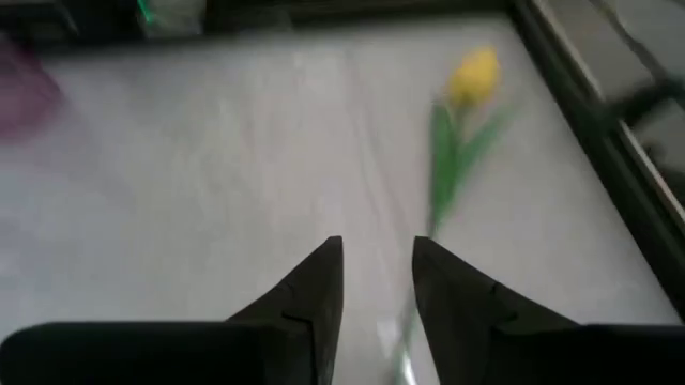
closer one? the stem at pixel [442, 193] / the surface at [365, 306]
The surface at [365, 306] is closer to the camera.
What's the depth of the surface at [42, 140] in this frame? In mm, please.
The depth is 249 millimeters.
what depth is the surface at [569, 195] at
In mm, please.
It's roughly 222 millimeters from the lens.
